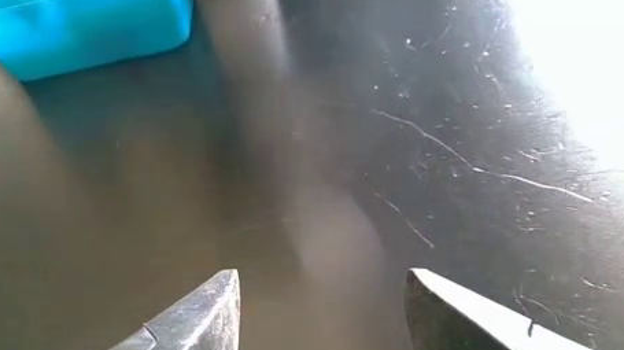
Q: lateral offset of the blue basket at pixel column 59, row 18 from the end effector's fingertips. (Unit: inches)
left: 7.7in
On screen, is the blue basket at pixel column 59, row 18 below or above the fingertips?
above
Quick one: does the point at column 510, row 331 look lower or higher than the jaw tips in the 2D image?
lower
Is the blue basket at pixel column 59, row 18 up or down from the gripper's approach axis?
up
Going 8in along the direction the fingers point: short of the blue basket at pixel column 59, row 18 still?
yes
